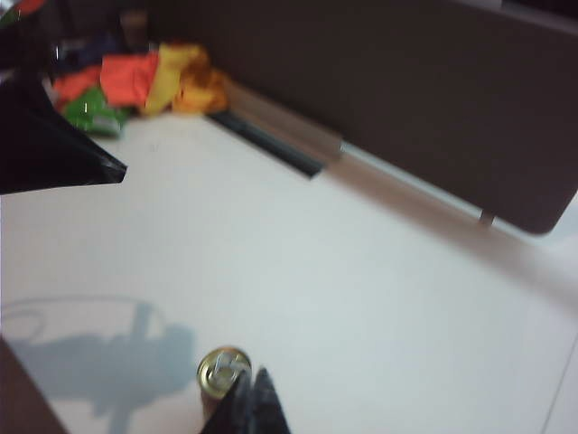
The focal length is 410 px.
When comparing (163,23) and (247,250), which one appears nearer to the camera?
(247,250)

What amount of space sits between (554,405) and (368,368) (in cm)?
24.2

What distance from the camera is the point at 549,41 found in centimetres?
57.5

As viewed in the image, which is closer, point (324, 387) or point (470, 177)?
point (324, 387)

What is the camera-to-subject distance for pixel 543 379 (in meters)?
0.56

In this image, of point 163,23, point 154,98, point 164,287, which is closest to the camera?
point 164,287

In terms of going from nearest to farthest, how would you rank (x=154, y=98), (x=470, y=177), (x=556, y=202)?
1. (x=556, y=202)
2. (x=470, y=177)
3. (x=154, y=98)

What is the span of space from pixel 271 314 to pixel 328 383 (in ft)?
0.42

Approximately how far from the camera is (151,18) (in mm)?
1139

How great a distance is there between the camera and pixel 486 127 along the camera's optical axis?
69.3 cm

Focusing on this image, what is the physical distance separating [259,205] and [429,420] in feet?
1.47

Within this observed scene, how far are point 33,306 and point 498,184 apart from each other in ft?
2.50

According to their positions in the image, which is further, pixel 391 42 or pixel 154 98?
pixel 154 98

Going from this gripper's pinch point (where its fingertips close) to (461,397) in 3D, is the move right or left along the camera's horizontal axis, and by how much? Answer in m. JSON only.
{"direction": "right", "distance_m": 0.224}

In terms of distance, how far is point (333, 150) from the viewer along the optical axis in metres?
0.90

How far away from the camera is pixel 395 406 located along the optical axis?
20.22 inches

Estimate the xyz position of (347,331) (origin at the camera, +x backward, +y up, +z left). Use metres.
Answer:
(-0.589, -0.166, -0.076)

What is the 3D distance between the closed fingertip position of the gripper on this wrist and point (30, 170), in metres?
0.24

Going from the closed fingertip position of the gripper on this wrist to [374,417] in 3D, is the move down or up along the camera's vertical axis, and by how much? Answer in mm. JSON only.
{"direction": "down", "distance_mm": 208}

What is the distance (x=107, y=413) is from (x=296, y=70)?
2.372 ft

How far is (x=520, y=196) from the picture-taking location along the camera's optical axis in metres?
0.71

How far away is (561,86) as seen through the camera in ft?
1.95

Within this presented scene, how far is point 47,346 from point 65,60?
2.363ft

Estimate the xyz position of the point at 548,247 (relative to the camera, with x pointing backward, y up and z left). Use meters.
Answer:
(-0.758, -0.058, -0.467)

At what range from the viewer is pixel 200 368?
0.41 m

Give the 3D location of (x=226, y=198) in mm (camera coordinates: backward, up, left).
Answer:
(-786, 33, 130)

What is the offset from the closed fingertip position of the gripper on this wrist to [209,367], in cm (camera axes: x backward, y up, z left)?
(-31.9, -11.5, 7.6)
